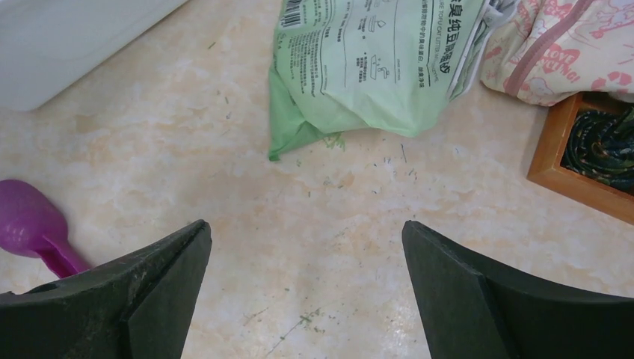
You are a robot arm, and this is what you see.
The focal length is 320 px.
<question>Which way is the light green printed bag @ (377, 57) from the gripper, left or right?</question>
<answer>right</answer>
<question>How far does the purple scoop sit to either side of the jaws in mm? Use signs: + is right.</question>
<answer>-309</answer>
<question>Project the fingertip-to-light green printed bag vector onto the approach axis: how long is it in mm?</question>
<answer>209</answer>
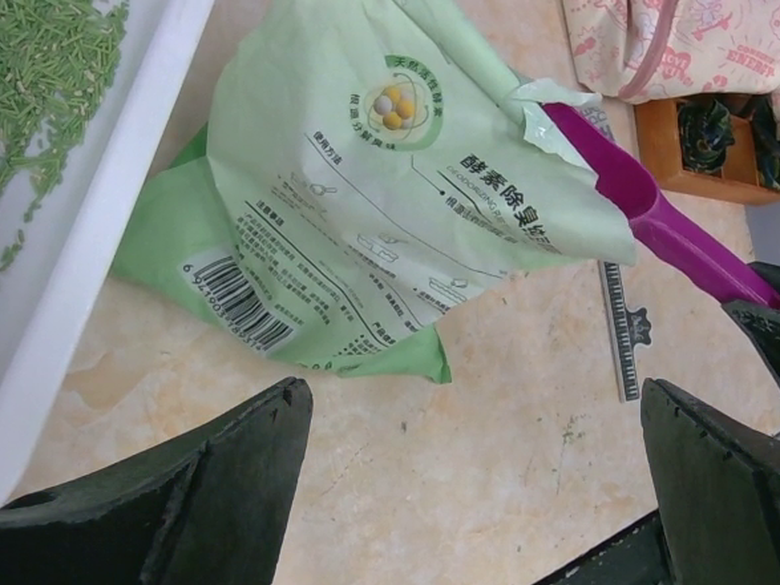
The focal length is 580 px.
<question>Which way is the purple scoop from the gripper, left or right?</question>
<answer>right</answer>
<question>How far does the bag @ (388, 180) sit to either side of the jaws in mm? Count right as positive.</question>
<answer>-42</answer>
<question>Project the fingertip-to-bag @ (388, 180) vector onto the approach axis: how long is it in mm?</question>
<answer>150</answer>
